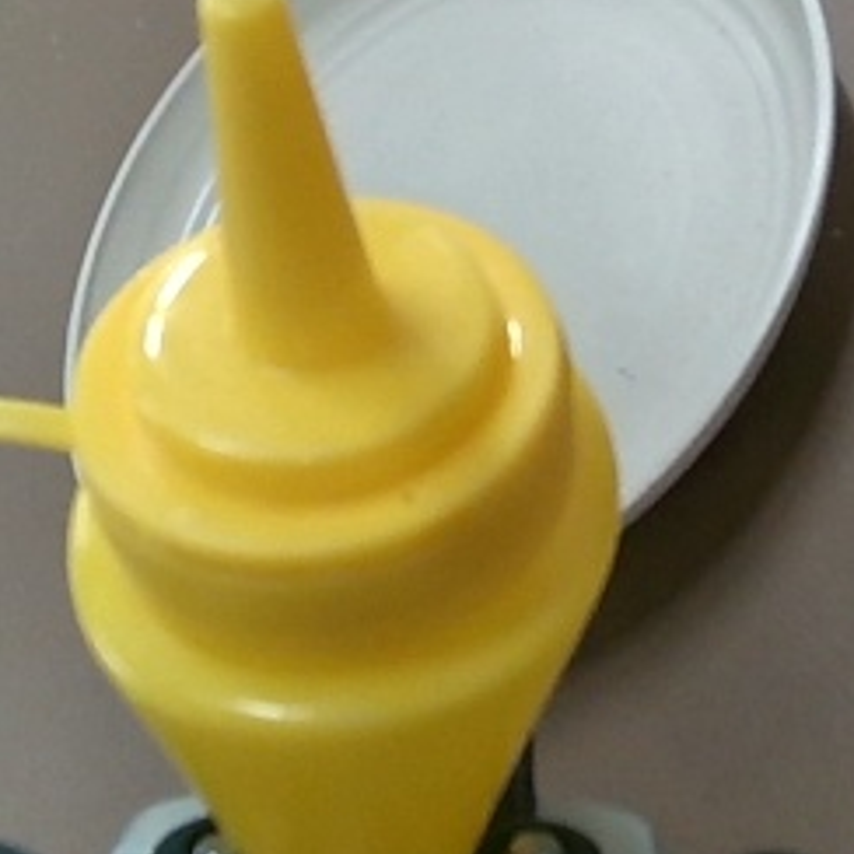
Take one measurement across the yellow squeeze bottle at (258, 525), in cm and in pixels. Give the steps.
Real span ~ 3.8 cm
Edge pixels: (77, 467), (580, 630)
Span in pixels = sqrt((580 - 77)**2 + (630 - 467)**2) = 529 px
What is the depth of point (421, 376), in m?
0.092
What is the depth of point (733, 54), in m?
0.288
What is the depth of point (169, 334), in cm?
9.6
